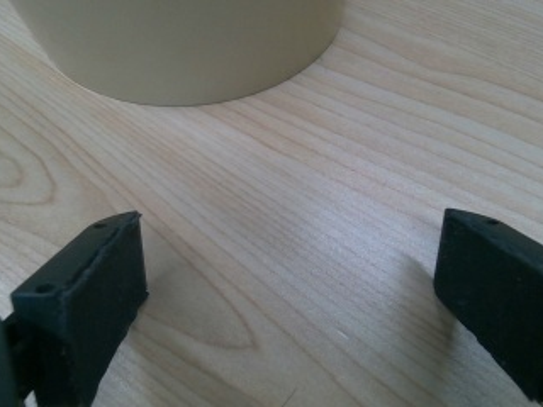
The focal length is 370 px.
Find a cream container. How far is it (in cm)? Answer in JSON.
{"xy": [189, 51], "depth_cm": 11.3}
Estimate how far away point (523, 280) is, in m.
0.062
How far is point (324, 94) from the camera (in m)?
0.135
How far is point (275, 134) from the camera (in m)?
0.126
